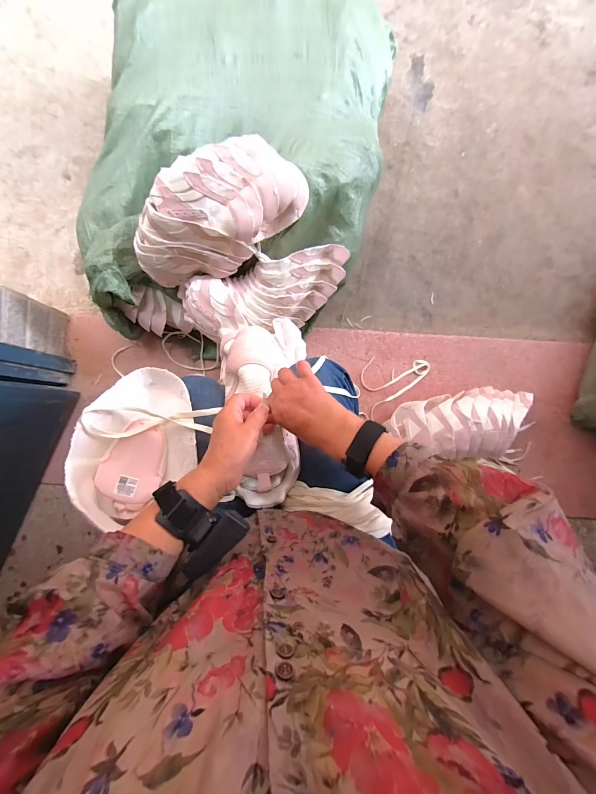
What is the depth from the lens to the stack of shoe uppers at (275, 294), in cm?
72.5
